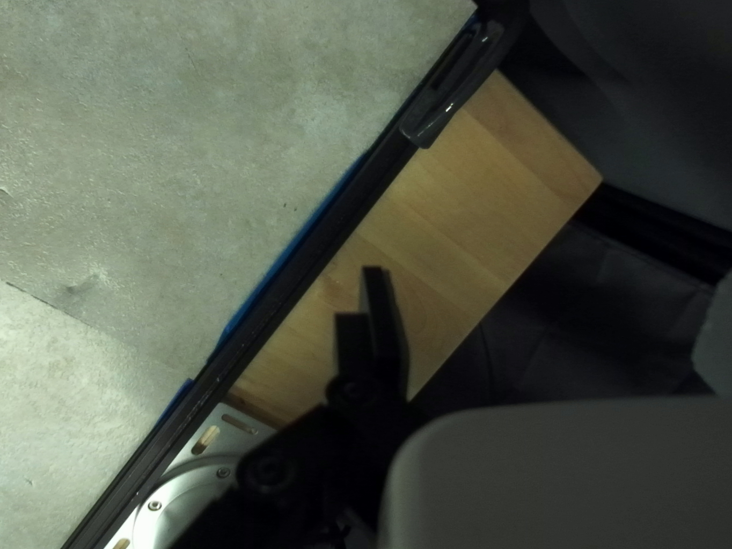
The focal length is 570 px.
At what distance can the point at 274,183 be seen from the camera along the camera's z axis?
1.171ft

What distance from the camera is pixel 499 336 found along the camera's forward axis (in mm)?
1284

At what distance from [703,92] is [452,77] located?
12.5 centimetres

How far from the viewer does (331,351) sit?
41.8 centimetres

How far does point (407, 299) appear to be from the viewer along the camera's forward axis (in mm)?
420

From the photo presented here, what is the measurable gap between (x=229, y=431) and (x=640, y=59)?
344 millimetres

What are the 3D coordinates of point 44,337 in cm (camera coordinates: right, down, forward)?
(-20.7, 4.1, 35.1)

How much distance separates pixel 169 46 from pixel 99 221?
11.1 centimetres

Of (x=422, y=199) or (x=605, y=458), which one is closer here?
(x=605, y=458)

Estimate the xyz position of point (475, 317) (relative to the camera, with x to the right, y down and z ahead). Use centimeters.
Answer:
(8.1, 3.3, 44.1)

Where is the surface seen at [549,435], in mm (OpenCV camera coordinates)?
(24, 22, 80)

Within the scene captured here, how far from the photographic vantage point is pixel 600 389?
128.4 cm

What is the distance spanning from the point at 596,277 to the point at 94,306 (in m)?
1.105

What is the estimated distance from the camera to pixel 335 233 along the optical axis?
364 millimetres

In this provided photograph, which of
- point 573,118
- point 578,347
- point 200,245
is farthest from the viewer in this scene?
point 578,347

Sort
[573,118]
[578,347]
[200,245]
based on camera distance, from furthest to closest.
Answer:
[578,347]
[573,118]
[200,245]

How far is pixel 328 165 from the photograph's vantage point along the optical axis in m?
0.362

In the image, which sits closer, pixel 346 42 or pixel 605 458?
pixel 605 458

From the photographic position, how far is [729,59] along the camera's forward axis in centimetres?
27.2

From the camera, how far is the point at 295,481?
0.094 m

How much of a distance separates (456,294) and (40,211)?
28.5 centimetres

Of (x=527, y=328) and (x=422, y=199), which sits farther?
(x=527, y=328)

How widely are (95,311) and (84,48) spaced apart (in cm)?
15.9
